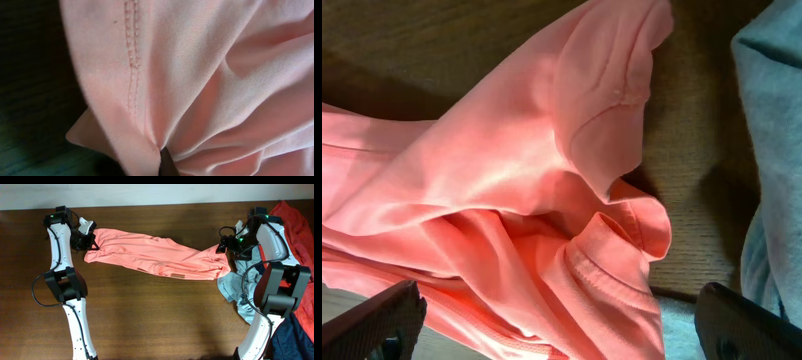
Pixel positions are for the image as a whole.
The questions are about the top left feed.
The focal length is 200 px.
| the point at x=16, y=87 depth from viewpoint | 7 centimetres |
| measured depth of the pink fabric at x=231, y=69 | 11 centimetres |
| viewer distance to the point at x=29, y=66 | 7 centimetres |
